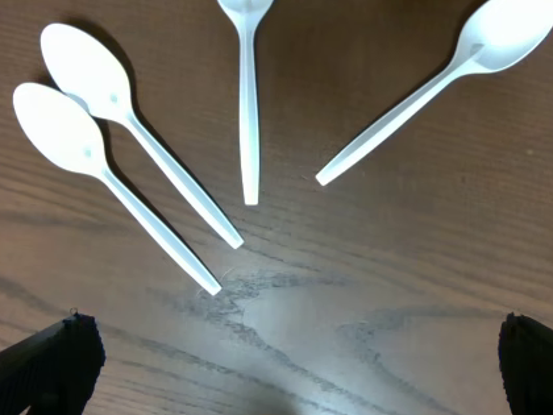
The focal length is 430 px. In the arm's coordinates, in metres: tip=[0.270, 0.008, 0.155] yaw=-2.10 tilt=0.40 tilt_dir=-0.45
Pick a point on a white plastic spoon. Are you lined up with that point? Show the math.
White plastic spoon: at (87, 73)
Going straight down, the gripper lands at: (301, 226)
Error right in the image ≈ -0.127 m
Error up in the image ≈ 0.090 m
Image right, in the arm's axes = (cos(yaw), sin(yaw)) = (cos(-2.10), sin(-2.10)) = (-0.505, -0.863)
Image up, in the arm's axes = (-sin(yaw), cos(yaw)) = (0.863, -0.505)
Move = error right * image right + error up * image up = -0.127 * (-0.505, -0.863) + 0.090 * (0.863, -0.505) = (0.142, 0.064) m
New position = tip + move = (0.270, 0.008) + (0.142, 0.064) = (0.412, 0.072) m
Distance to move = sqrt(0.142^2 + 0.064^2) = 0.156 m
Lined up (within 0.02 m)? 0.156 >= 0.02, so no
